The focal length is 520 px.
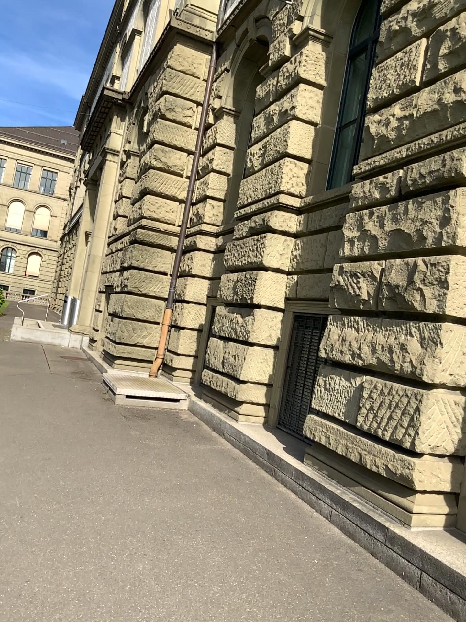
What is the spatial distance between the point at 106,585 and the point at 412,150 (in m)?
4.00

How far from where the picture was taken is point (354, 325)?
15.4ft

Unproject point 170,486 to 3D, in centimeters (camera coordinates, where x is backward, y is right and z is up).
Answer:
(-454, -55, -159)

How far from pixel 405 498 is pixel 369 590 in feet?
2.80

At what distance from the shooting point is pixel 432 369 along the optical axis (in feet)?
12.5

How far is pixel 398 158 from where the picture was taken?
466cm

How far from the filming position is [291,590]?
3.12 meters

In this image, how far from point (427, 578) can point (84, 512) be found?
237 centimetres

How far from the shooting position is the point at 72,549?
3.19m

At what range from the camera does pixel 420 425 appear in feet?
12.6

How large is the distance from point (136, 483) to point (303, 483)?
60.8 inches

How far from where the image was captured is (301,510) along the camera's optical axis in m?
4.50

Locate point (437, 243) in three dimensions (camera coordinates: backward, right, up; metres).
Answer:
(-3.95, 1.56, 0.47)

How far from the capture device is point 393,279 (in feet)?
14.1

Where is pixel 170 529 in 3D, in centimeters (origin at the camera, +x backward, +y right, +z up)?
(-368, -44, -160)

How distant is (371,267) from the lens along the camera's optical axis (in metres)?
4.61
